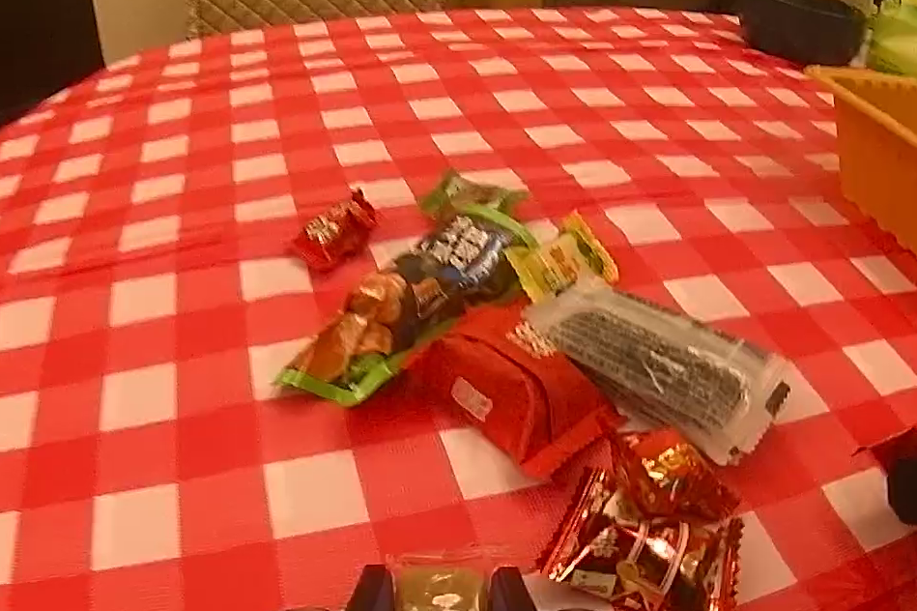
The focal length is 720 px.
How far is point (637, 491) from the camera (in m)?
0.180
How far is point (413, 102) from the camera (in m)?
0.415
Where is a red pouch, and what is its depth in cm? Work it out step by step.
Location: (519, 392)
Endpoints: (453, 327), (573, 456)
Size in the image = sqrt((573 - 453)^2 + (456 - 327)^2) = 176 px
Physical size: about 5.3 cm
Distance from the camera = focal length * physical size / size in the image = 720 * 5.3 / 176 = 21.7 cm
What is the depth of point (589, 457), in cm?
21.4
